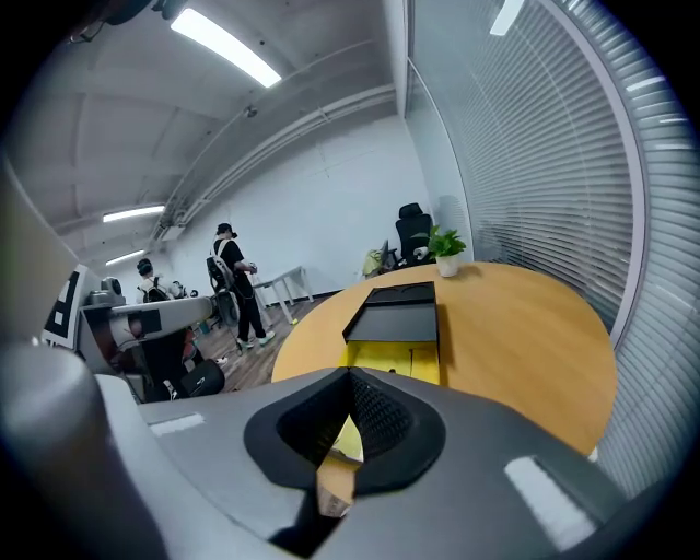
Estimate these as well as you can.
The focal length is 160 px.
Give me the range from the camera to the surface at (405, 184). Reply in plain English.

The image puts the surface at (405, 184) at a depth of 2.12 m.

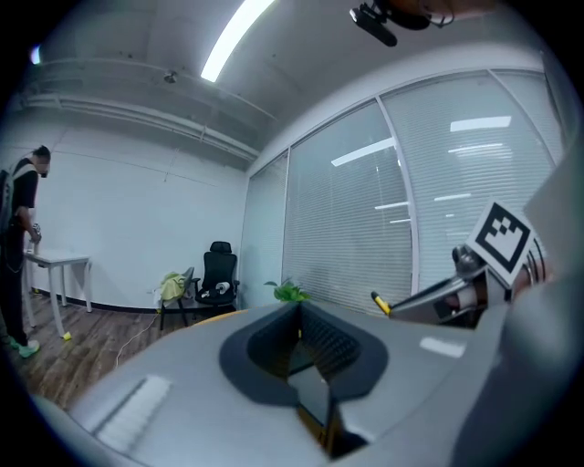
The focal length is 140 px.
Give me the range from the camera to the surface at (377, 128). Reply in plain English.

The image puts the surface at (377, 128) at a depth of 0.78 m.

